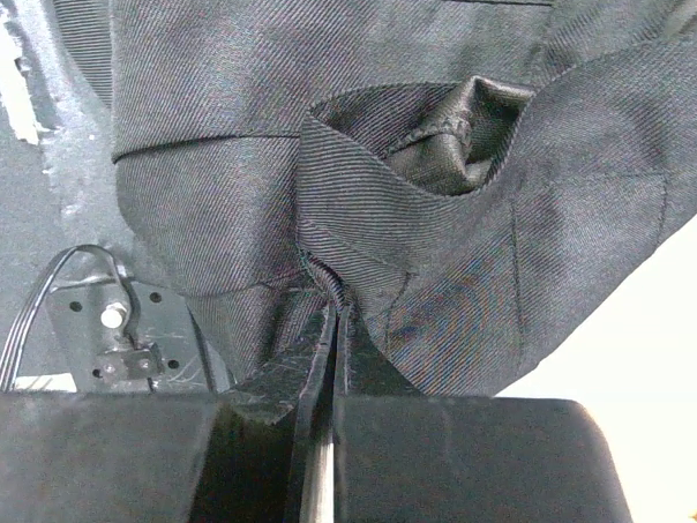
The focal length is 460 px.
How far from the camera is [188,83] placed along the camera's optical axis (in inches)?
5.70

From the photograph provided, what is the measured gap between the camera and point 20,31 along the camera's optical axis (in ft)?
0.629

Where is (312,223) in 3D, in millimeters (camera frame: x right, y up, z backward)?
(-11, 12, -141)

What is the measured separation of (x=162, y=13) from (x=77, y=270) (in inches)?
5.61

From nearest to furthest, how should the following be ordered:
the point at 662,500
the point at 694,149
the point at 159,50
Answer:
1. the point at 159,50
2. the point at 694,149
3. the point at 662,500

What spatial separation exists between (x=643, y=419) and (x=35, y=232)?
0.368 m

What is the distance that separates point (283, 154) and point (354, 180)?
40mm

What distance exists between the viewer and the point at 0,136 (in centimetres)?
20.5

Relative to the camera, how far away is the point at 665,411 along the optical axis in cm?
27.5

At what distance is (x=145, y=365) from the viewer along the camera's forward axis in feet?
0.814

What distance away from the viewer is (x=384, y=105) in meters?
0.138

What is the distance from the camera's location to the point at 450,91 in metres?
0.141

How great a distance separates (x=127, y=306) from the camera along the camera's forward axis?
236 millimetres

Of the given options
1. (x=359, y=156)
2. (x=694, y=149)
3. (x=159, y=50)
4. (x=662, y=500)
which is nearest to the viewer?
(x=359, y=156)

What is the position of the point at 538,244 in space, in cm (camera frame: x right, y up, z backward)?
(7.2, 0.7, -17.1)

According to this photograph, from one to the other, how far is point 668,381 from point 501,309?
0.195 m

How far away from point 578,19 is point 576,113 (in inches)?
3.17

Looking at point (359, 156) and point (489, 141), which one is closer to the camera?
point (359, 156)

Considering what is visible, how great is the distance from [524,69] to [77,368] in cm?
27.3

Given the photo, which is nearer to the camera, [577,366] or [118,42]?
[118,42]

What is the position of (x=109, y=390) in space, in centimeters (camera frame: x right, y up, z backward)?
(-13.0, -7.0, -24.7)

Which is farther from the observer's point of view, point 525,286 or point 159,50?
point 525,286

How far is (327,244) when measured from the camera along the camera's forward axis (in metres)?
0.142
